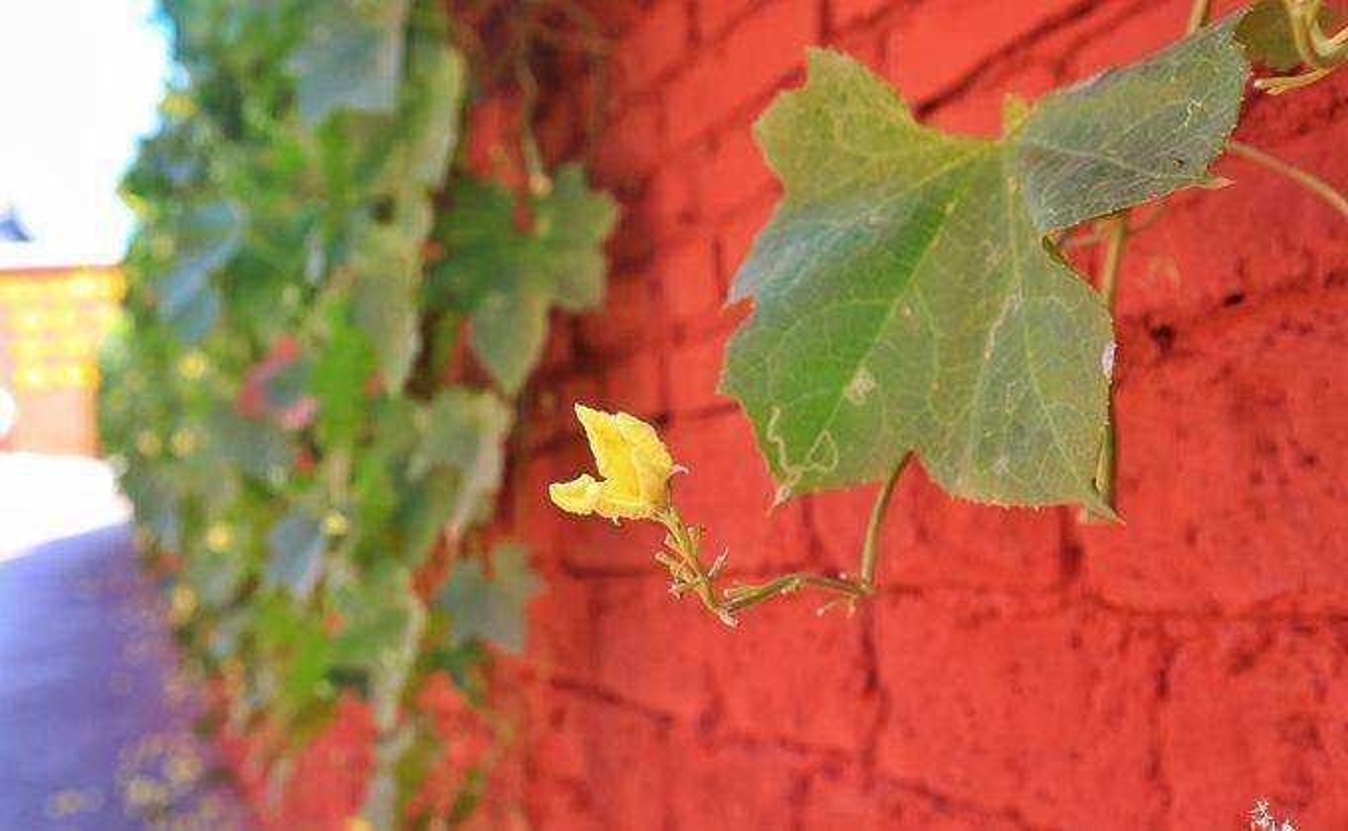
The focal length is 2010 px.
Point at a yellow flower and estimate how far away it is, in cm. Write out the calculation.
Location: (619, 471)
Edges: (599, 514), (643, 421)
Apparent size = √((643 − 599)² + (514 − 421)²) = 103 px
True size ≈ 2.3 cm
Depth = focal length × true size ÷ apparent size = 2010 × 2.3 ÷ 103 = 44.9 cm
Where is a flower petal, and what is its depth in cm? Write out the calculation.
Location: (607, 447)
Edges: (583, 405), (631, 490)
Apparent size = √((631 − 583)² + (490 − 405)²) = 98 px
True size ≈ 2.2 cm
Depth = focal length × true size ÷ apparent size = 2010 × 2.2 ÷ 98 = 45.1 cm
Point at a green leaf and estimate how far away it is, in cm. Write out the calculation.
Location: (950, 276)
Edges: (768, 455), (1228, 22)
Apparent size = √((1228 − 768)² + (455 − 22)²) = 632 px
True size ≈ 15.5 cm
Depth = focal length × true size ÷ apparent size = 2010 × 15.5 ÷ 632 = 49.3 cm
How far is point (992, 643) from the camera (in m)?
0.62
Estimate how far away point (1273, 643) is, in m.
0.52
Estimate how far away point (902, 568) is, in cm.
66.9
